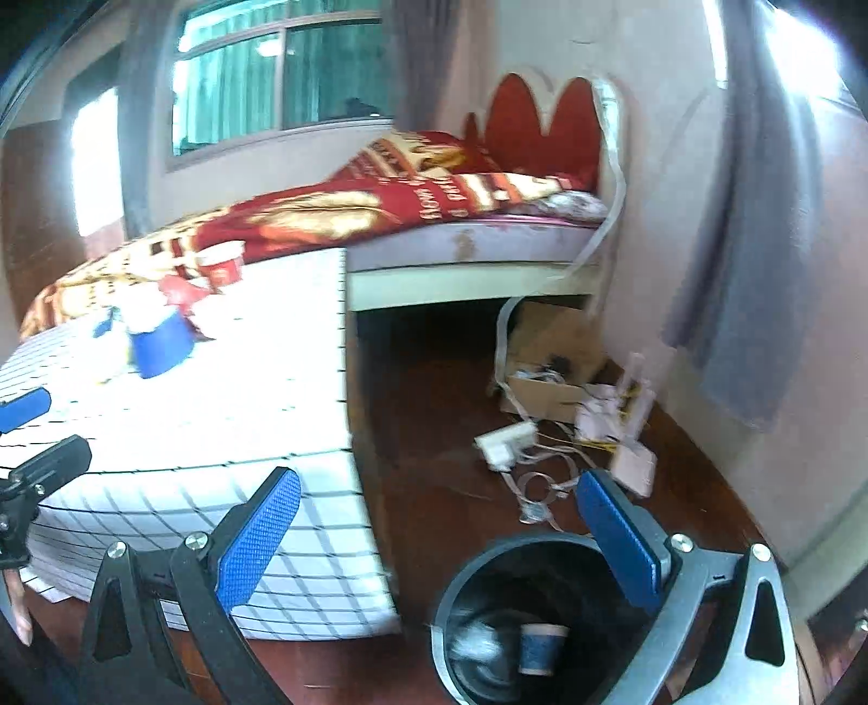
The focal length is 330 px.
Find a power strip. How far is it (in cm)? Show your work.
Location: (504, 442)
Edges: (503, 427), (515, 464)
Apparent span = sqrt((515 - 503)^2 + (464 - 427)^2) = 39 px
Physical span ≈ 8.8 cm
Depth = focal length * physical span / apparent span = 330 * 8.8 / 39 = 74.5 cm
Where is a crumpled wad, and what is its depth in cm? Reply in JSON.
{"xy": [478, 639], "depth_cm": 37.0}
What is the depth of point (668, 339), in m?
0.533
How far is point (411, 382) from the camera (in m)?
0.988
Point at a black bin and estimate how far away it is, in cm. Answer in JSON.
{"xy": [488, 596], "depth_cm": 39.2}
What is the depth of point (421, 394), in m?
0.938
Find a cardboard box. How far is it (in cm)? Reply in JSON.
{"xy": [548, 353], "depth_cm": 98.9}
